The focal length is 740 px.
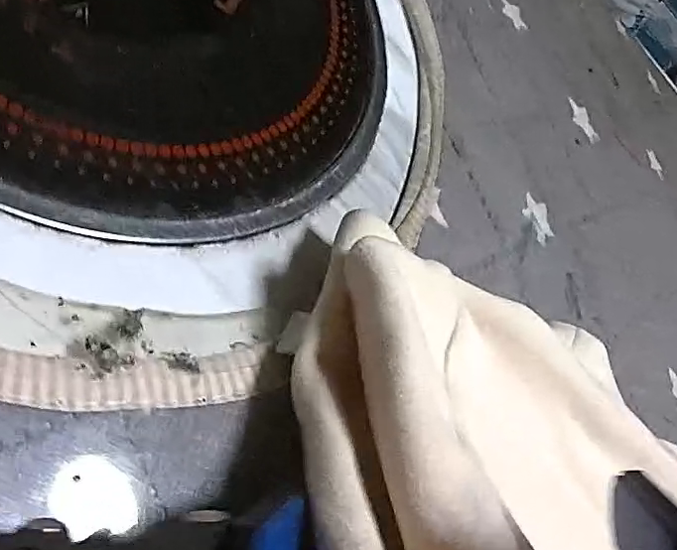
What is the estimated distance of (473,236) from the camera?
0.262 m

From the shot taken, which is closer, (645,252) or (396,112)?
(396,112)

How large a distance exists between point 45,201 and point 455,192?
6.09 inches

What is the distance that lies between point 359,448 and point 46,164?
0.313 feet

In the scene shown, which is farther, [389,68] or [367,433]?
[389,68]

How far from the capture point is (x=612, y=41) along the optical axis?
1.661 ft

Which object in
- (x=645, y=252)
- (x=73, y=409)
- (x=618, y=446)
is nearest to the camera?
(x=73, y=409)

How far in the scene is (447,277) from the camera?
0.623 feet

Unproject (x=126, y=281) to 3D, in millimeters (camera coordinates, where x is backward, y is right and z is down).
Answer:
(-163, -48, 1)

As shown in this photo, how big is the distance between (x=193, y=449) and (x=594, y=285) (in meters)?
0.220

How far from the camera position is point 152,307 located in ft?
0.539

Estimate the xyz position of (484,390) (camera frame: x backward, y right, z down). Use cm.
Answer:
(-19.0, 3.8, 3.0)

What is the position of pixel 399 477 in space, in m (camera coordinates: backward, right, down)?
(-0.142, 0.011, 0.040)

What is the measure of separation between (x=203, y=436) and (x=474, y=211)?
15.1cm

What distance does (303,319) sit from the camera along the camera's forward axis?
191 mm

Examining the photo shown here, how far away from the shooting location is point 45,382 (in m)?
0.138

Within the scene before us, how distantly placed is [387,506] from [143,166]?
0.330 feet

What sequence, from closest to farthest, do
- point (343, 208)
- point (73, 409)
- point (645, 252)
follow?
point (73, 409) < point (343, 208) < point (645, 252)

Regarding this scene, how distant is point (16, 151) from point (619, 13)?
1.893 meters

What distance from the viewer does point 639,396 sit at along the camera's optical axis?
0.999ft

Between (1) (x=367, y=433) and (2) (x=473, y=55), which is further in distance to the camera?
(2) (x=473, y=55)

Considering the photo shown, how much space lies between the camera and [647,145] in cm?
46.5

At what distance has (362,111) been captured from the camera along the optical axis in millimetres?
255
